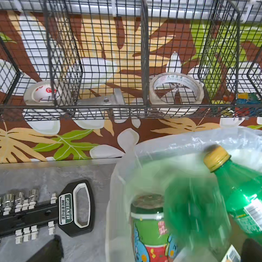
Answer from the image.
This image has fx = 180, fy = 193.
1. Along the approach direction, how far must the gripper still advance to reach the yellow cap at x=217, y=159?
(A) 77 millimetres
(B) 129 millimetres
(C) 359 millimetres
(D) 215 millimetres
(B)
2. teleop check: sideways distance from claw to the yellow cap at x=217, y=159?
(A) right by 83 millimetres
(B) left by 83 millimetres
(A)
